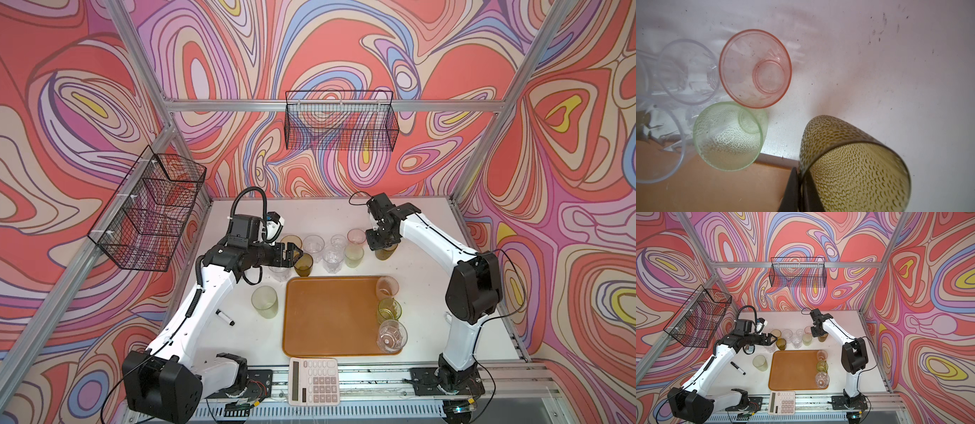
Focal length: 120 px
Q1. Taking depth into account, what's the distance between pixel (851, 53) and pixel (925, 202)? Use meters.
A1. Approx. 0.315 m.

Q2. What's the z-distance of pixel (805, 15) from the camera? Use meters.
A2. Approx. 0.186 m.

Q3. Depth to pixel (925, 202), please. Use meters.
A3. Approx. 0.239 m.

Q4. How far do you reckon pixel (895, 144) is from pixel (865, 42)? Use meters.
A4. Approx. 0.181 m.

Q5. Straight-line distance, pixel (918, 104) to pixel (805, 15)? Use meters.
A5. Approx. 0.243 m.

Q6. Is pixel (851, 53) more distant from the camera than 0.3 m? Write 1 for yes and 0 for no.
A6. 0

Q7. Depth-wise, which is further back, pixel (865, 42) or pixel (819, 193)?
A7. Pixel (865, 42).

